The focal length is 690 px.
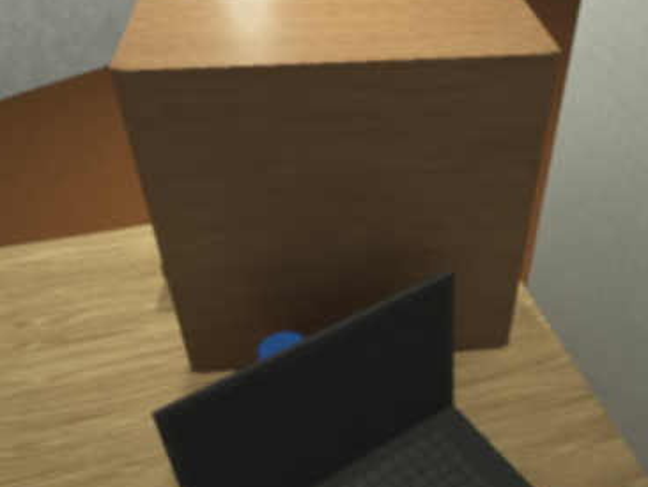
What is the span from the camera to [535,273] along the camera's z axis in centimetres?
149.5

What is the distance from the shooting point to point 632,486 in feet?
2.543

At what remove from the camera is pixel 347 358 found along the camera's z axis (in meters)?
0.727

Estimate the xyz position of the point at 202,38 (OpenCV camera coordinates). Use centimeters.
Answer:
(-12.3, -21.0, 73.7)

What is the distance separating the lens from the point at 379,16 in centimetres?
77.0

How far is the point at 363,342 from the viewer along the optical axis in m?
0.730

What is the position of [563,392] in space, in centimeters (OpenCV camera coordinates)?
(32.0, 19.9, 88.9)

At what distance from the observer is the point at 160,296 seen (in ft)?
3.549

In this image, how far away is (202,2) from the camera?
2.676 ft

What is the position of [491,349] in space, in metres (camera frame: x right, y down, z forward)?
(0.237, 0.151, 0.956)

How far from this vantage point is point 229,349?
92.9 centimetres

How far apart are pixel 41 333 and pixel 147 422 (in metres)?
0.246

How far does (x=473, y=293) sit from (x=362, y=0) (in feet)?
1.257

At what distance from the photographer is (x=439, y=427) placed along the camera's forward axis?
84.5 cm
